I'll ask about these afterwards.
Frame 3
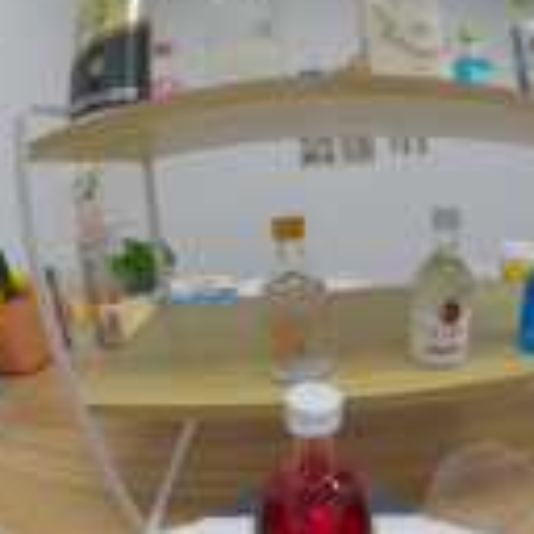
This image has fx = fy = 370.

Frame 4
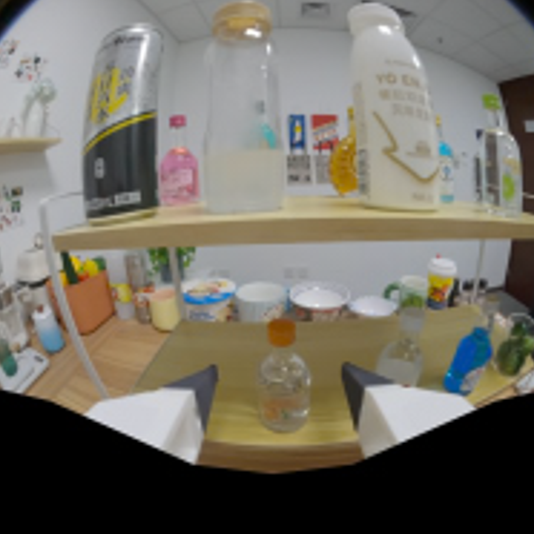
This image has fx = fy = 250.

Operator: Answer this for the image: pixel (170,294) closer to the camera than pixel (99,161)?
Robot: No.
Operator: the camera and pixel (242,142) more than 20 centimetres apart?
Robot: No.
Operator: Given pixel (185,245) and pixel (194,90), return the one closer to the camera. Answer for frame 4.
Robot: Pixel (185,245).
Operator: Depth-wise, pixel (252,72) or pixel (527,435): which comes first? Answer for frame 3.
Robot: Pixel (252,72).
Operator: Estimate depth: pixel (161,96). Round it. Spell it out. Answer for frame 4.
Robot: One hundred forty-five centimetres.
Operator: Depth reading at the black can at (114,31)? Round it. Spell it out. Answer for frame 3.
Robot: Seventeen centimetres.
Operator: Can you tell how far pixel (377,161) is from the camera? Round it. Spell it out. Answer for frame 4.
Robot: Eleven centimetres.
